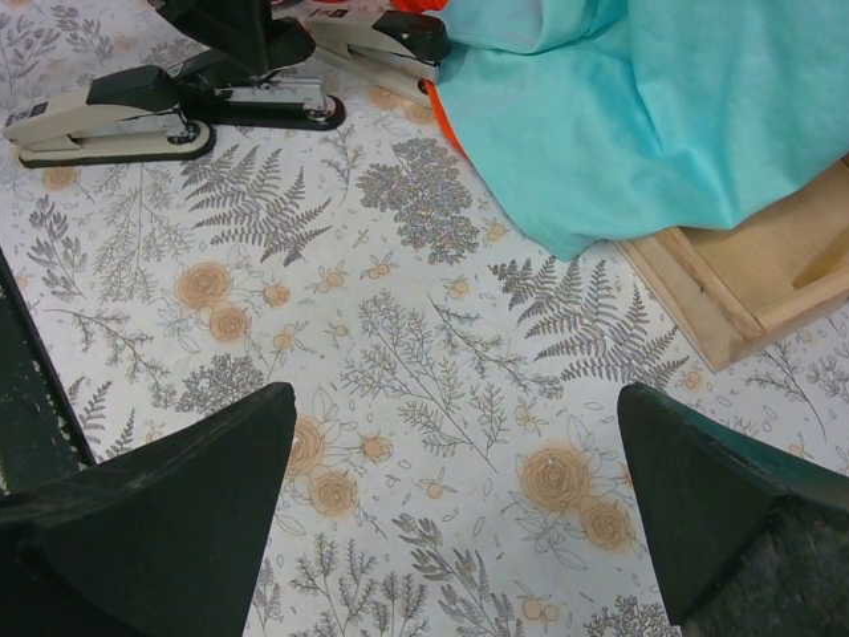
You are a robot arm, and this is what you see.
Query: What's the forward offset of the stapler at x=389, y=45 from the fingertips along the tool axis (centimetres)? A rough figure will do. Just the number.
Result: 41
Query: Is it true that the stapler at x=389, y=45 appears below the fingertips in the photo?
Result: no
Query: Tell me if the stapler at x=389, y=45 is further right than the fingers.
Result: no
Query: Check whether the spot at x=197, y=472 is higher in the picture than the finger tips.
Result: no
